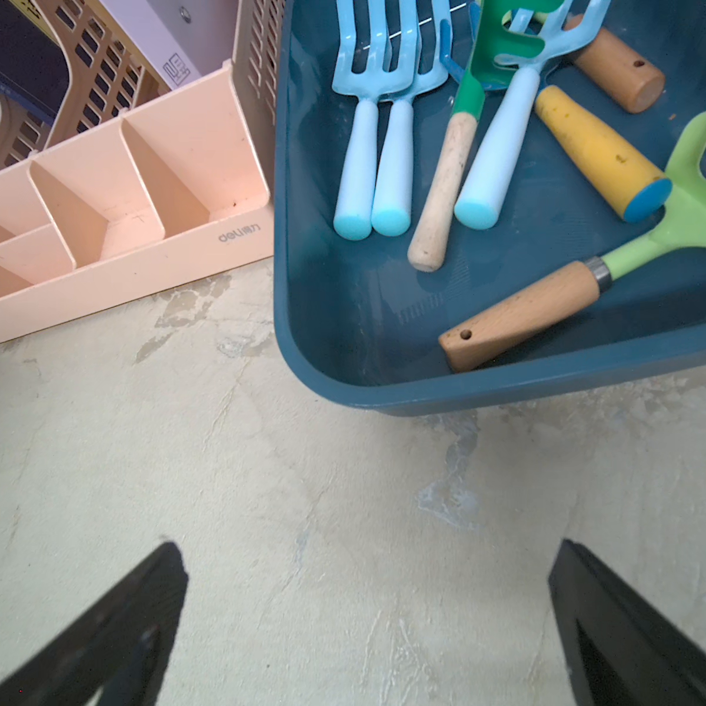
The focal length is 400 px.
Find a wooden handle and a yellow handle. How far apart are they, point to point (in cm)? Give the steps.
Wooden handle: pixel (562, 292), depth: about 19.6 cm
Yellow handle: pixel (621, 172), depth: about 20.6 cm
Offset across the image: about 7.0 cm
Depth offset = 20.6 - 19.6 = 1.0 cm
Distance = sqrt(offset across the image^2 + depth offset^2) = sqrt(7.0^2 + 1.0^2) = 7.1 cm
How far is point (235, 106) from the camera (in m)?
0.241
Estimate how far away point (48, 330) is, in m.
0.356
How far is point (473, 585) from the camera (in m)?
0.180
